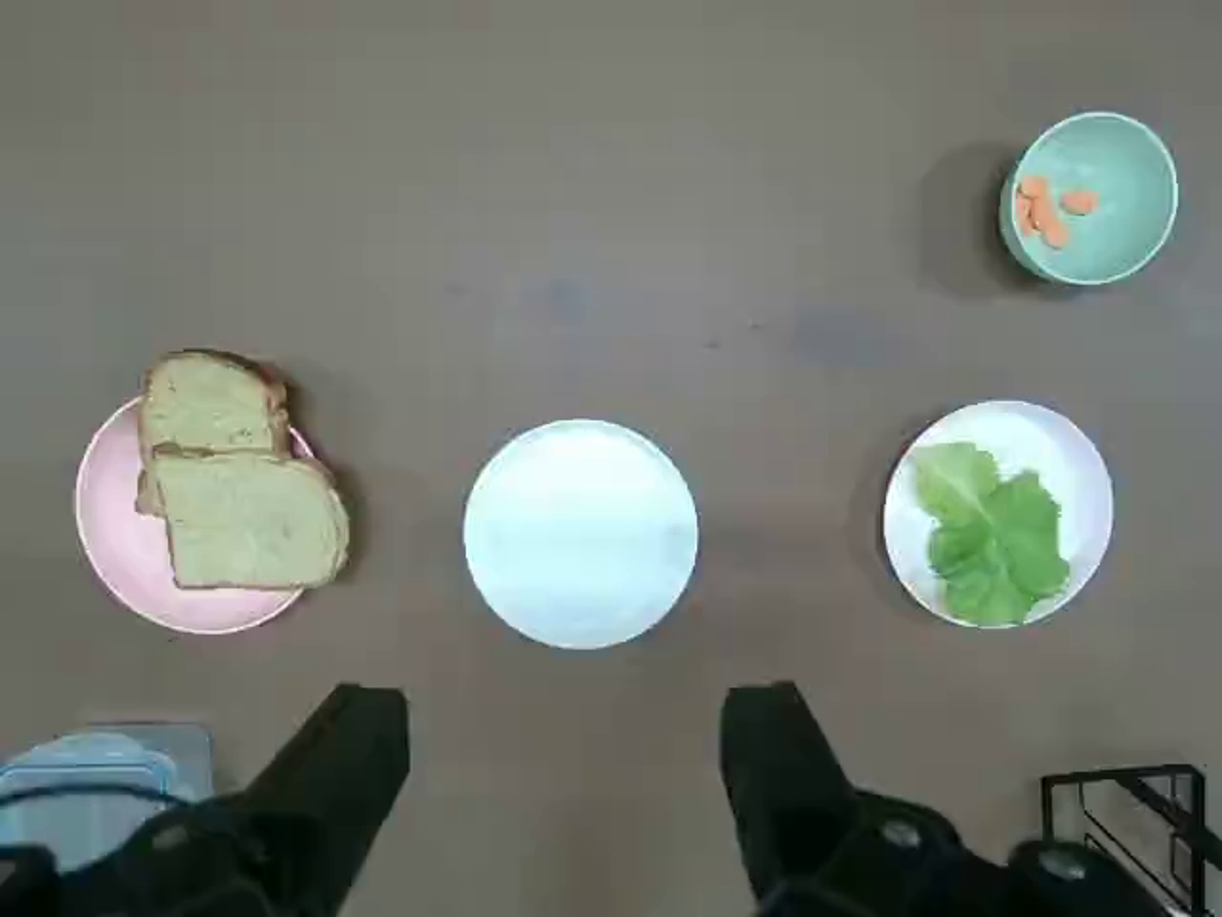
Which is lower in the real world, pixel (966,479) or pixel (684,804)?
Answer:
Pixel (684,804).
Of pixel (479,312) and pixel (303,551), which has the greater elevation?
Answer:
Pixel (303,551).
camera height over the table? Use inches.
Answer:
23 inches.
